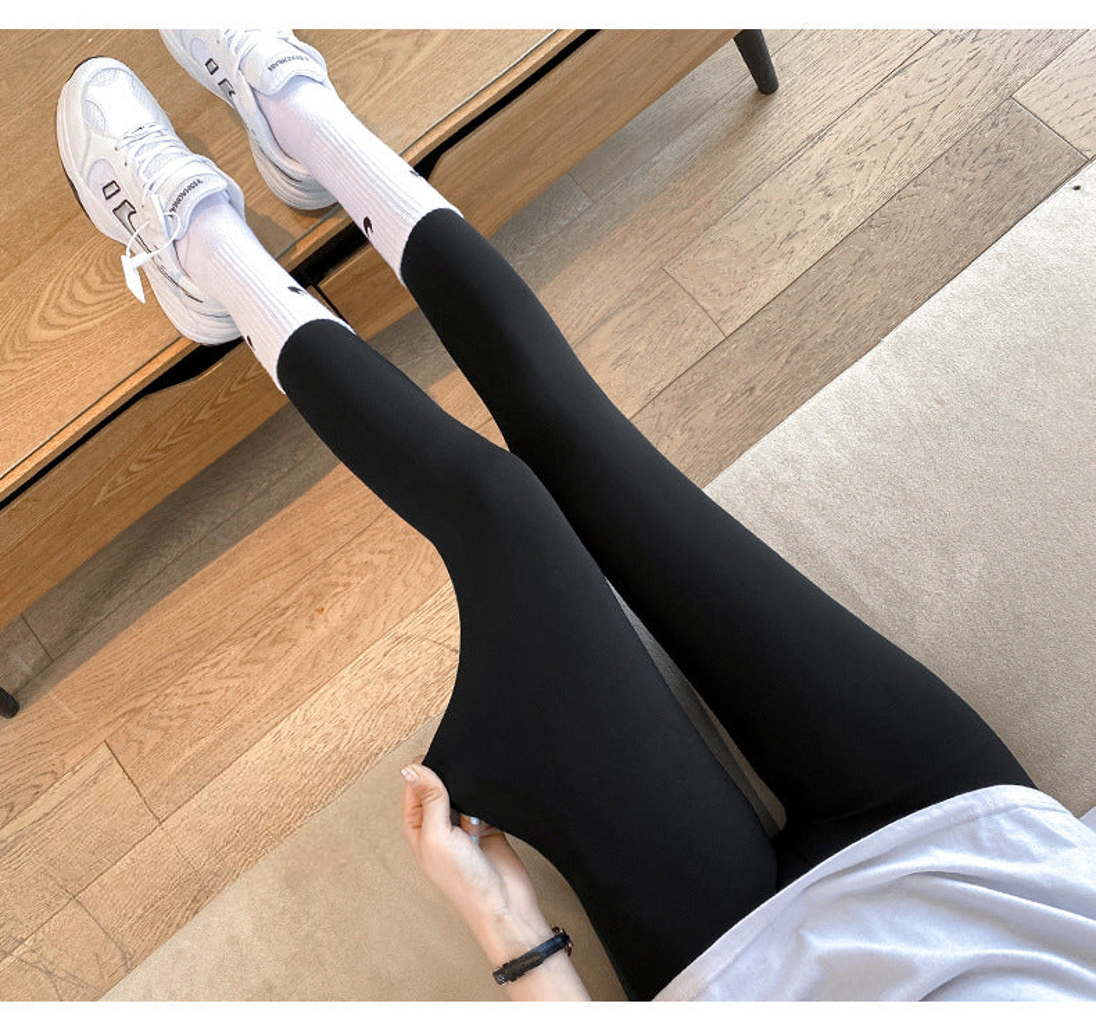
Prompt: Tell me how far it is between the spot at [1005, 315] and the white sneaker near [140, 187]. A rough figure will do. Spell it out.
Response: Seventy-seven centimetres.

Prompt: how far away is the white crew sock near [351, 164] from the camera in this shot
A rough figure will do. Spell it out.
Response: One hundred thirty-one centimetres.

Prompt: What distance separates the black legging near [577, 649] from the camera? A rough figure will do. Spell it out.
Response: One hundred thirteen centimetres.

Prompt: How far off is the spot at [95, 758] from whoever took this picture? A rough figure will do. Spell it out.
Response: One hundred forty-nine centimetres.

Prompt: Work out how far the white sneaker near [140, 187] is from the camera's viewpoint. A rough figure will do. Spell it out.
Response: One hundred thirty-two centimetres.

